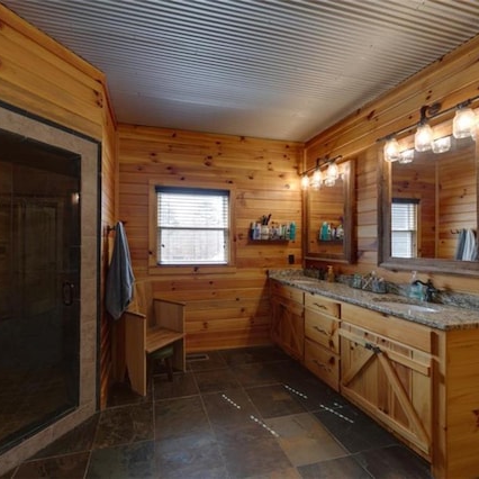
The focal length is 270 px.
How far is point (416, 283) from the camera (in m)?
2.114
